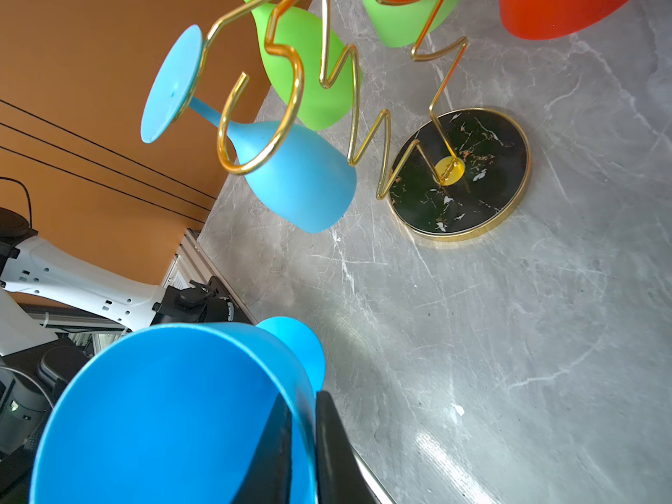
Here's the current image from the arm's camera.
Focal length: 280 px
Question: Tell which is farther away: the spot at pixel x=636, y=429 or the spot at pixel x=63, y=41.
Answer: spot at pixel x=63, y=41

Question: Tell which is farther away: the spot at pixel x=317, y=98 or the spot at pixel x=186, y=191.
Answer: spot at pixel x=186, y=191

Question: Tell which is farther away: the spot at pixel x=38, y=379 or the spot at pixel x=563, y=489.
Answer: spot at pixel x=563, y=489

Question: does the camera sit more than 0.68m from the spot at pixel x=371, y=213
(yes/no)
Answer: No

